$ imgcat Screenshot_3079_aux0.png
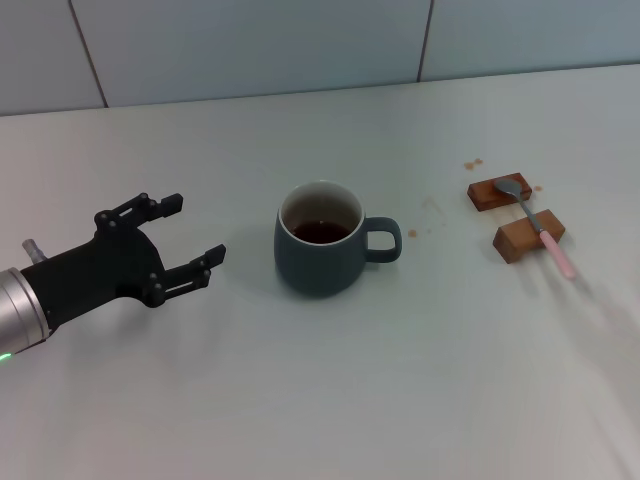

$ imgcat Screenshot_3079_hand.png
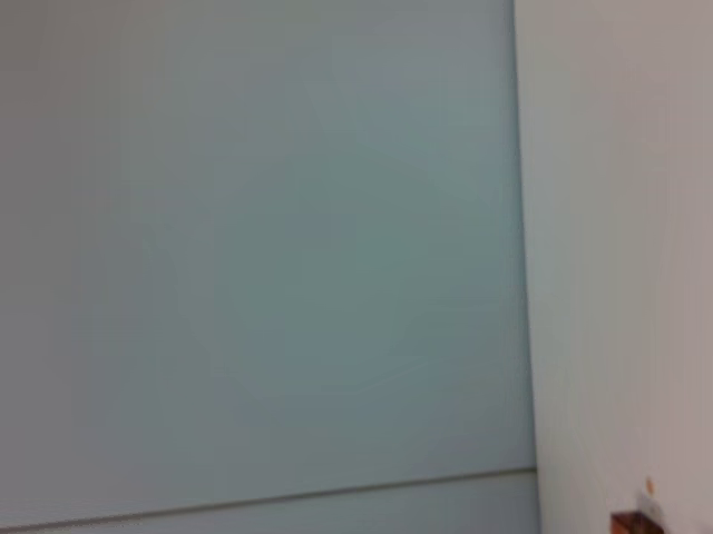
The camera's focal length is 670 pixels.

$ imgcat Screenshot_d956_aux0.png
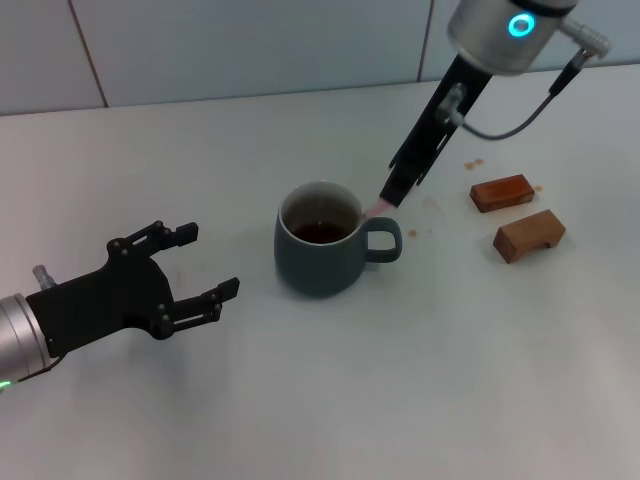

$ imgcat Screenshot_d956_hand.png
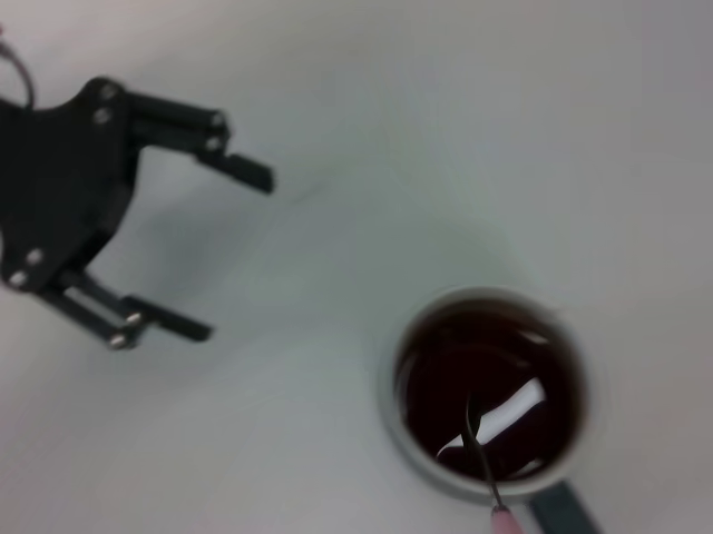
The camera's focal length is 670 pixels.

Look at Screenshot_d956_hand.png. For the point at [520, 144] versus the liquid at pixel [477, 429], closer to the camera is the liquid at pixel [477, 429].
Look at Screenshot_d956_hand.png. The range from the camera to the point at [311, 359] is 34.5 cm.
